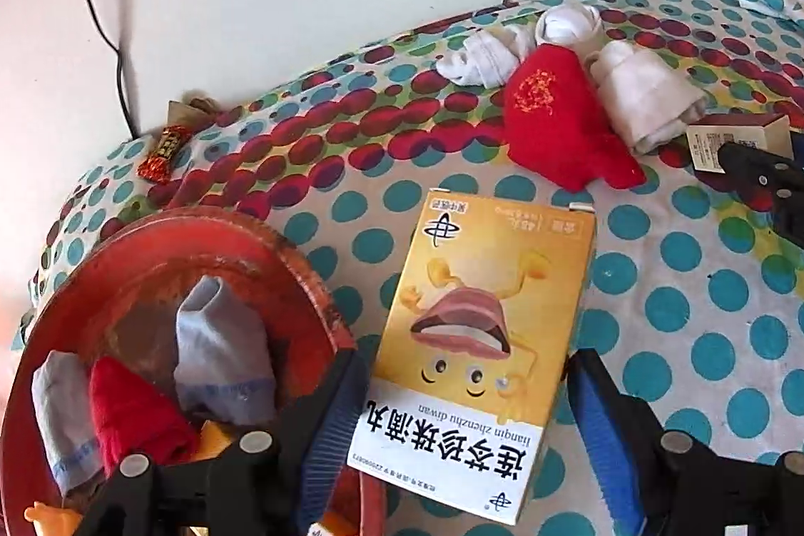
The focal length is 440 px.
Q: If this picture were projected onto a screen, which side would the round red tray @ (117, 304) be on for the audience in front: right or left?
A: left
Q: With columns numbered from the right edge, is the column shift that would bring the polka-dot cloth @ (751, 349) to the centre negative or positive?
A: positive
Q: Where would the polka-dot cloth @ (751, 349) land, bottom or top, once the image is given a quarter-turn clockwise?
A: bottom
